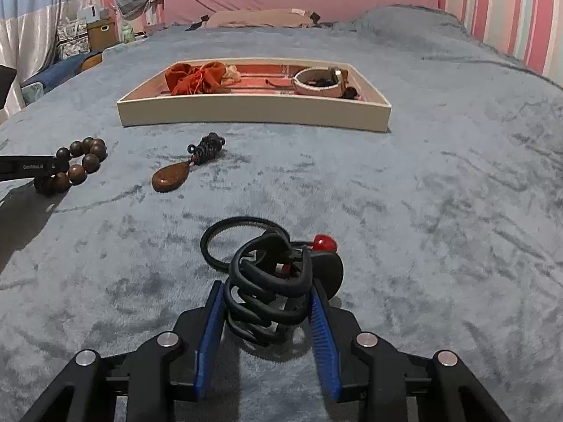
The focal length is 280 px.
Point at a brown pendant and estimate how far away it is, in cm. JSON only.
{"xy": [169, 177], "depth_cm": 21.1}
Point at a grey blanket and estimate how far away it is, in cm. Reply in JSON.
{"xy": [473, 222], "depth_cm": 18.9}
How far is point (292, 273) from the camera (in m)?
0.117
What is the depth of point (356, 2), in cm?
135.8
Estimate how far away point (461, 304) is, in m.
0.139
